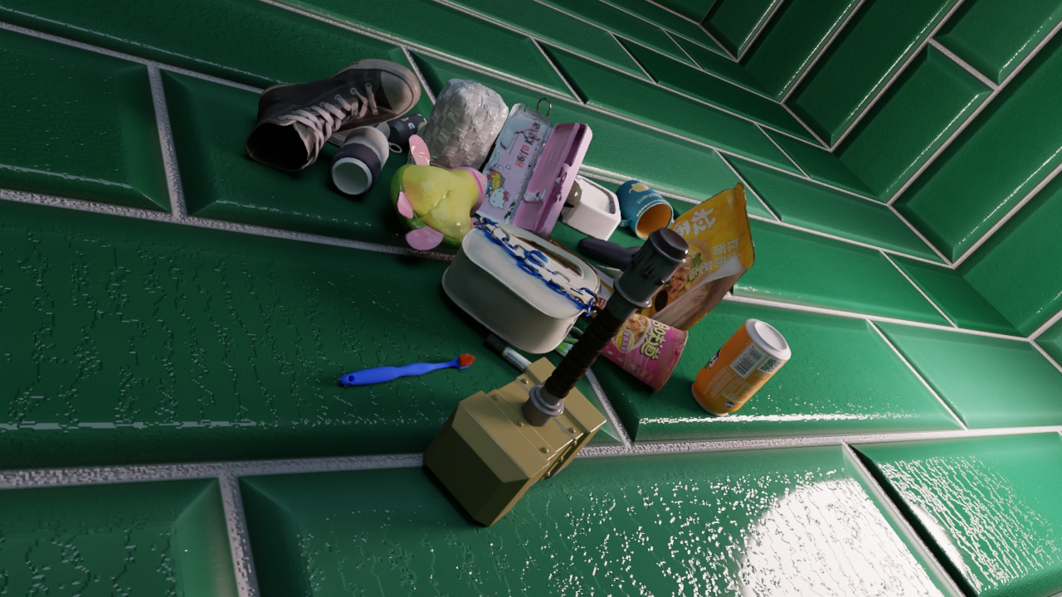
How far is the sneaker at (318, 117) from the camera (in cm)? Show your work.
Edges: (248, 155), (408, 68)
Physical size parallel to the image plane ≈ 24.3 cm
Size in the image = √((408 - 248)² + (155 - 68)²) = 182 px
Focal length ≈ 760 px
Depth = focal length × physical size / size in the image = 760 × 24.3 / 182 = 101.5 cm
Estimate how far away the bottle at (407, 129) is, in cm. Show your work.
Edges: (387, 138), (426, 122)
Physical size parallel to the image plane ≈ 6.9 cm
Size in the image = √((426 - 387)² + (138 - 122)²) = 42 px
Depth = focal length × physical size / size in the image = 760 × 6.9 / 42 = 124.9 cm
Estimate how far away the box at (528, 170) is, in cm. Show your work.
Edges: (537, 103), (489, 218)
Physical size parallel to the image plane ≈ 19.9 cm
Size in the image = √((537 - 489)² + (218 - 103)²) = 125 px
Depth = focal length × physical size / size in the image = 760 × 19.9 / 125 = 121.0 cm
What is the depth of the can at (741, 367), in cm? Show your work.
Edges: (777, 330), (701, 407)
Physical size parallel to the image plane ≈ 15.8 cm
Size in the image = √((777 - 701)² + (407 - 330)²) = 108 px
Depth = focal length × physical size / size in the image = 760 × 15.8 / 108 = 111.2 cm
